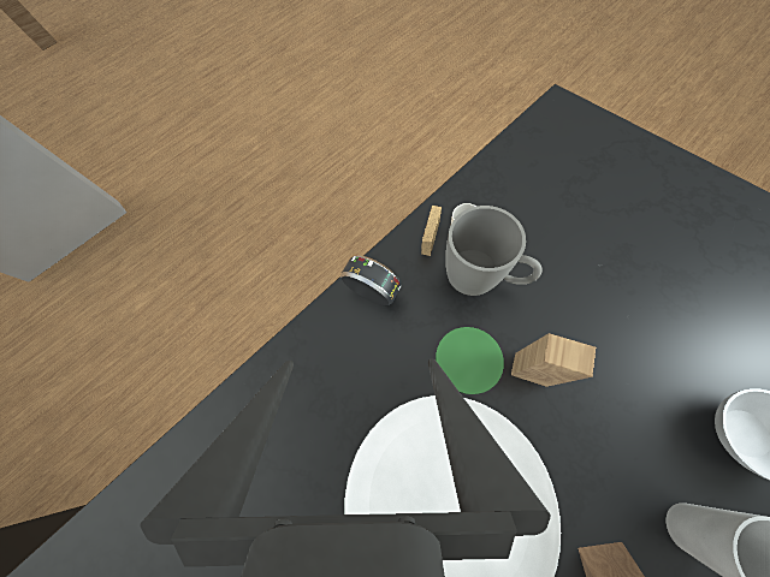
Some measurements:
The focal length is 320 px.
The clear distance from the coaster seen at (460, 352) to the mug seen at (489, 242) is 2 inches.
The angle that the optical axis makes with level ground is 68 degrees.
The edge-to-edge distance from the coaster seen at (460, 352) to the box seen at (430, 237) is 5 inches.
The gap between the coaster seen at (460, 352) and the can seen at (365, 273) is 4 inches.
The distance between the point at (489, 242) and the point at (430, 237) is 3 inches.
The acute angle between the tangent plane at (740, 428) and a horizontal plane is 0 degrees.
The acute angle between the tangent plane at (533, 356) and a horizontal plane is 90 degrees.
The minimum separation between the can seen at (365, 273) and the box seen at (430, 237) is 3 inches.
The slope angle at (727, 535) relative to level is 84 degrees.
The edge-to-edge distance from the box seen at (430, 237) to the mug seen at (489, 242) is 1 inch.
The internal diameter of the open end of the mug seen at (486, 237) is 3 inches.
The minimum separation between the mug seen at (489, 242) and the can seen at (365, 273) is 3 inches.
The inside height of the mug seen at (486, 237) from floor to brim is 4 inches.
